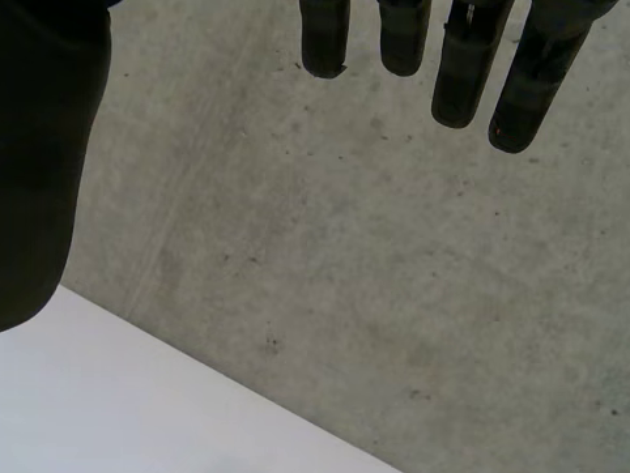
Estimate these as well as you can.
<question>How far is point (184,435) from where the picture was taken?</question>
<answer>53.4 centimetres.</answer>
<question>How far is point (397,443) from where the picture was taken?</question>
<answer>69.9 centimetres.</answer>
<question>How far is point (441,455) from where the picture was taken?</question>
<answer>69.1 centimetres.</answer>
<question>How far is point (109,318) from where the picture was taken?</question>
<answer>71.8 centimetres.</answer>
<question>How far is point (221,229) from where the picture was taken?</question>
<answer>70.8 centimetres.</answer>
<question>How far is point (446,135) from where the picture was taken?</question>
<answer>65.7 centimetres.</answer>
